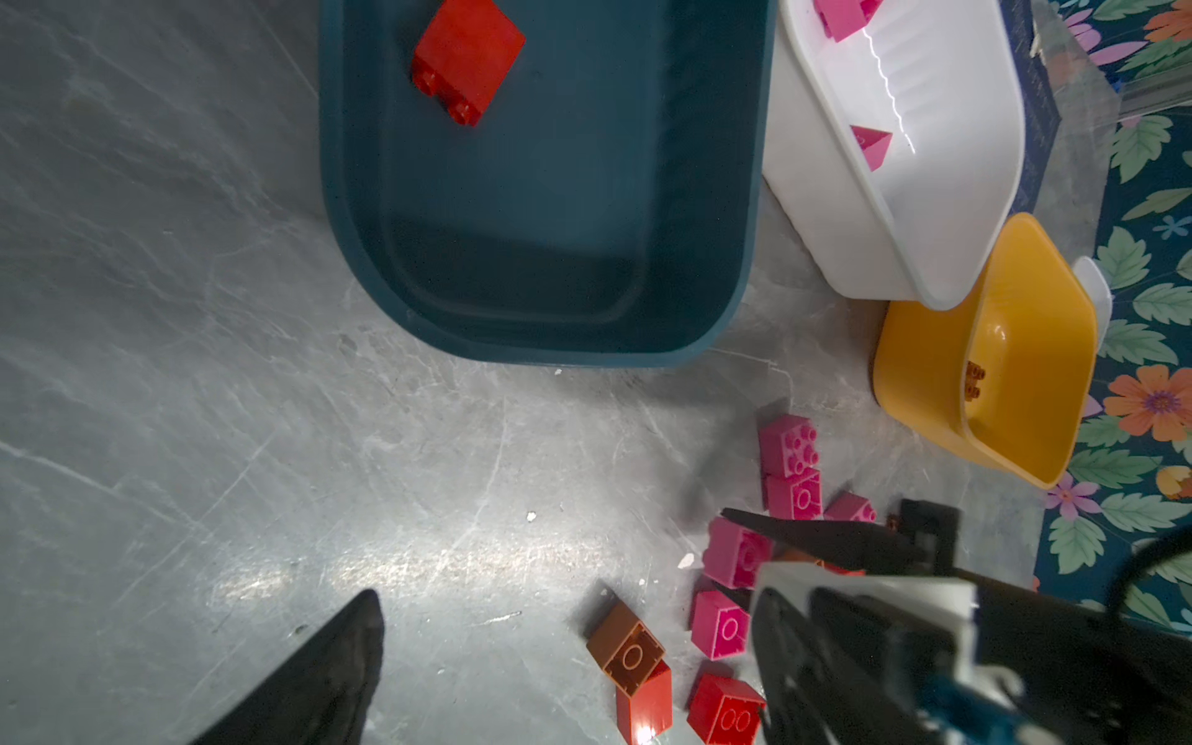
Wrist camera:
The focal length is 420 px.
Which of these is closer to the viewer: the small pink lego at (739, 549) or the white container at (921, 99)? small pink lego
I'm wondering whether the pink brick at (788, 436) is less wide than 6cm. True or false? true
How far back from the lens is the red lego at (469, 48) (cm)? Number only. 17
